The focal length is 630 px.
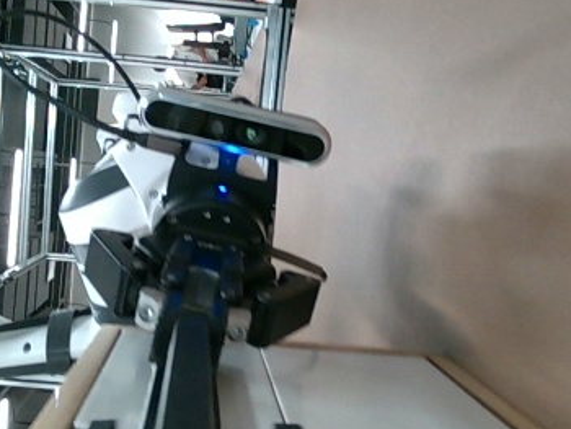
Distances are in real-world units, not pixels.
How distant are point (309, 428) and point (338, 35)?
2.076 ft

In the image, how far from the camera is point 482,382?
0.340 m

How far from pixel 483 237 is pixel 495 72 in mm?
92

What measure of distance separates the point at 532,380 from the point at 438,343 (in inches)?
4.35

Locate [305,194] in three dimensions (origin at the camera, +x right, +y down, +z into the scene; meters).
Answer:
(0.028, -0.028, 0.930)

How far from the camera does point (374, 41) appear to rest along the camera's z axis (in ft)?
2.060

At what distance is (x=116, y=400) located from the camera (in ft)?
0.773

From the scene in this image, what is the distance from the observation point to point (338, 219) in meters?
0.708

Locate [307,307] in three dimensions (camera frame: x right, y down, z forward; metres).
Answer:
(0.012, 0.055, 0.374)

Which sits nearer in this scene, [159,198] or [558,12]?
[558,12]

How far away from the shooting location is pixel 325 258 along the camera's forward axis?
0.757m

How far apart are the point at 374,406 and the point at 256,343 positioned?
7.2 cm

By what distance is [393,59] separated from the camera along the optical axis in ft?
1.832

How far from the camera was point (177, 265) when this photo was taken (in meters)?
0.304

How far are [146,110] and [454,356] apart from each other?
0.745ft

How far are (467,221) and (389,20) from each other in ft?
0.888

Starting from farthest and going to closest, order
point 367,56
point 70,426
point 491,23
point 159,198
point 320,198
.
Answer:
point 320,198 → point 367,56 → point 491,23 → point 159,198 → point 70,426

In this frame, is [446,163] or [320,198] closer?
[446,163]

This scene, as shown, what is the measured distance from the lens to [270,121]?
338 millimetres

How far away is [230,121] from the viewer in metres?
0.333

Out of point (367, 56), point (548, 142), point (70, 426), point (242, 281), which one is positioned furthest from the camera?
point (367, 56)

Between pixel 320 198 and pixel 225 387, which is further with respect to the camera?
pixel 320 198

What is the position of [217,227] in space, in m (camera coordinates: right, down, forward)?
(-0.035, 0.007, 0.325)
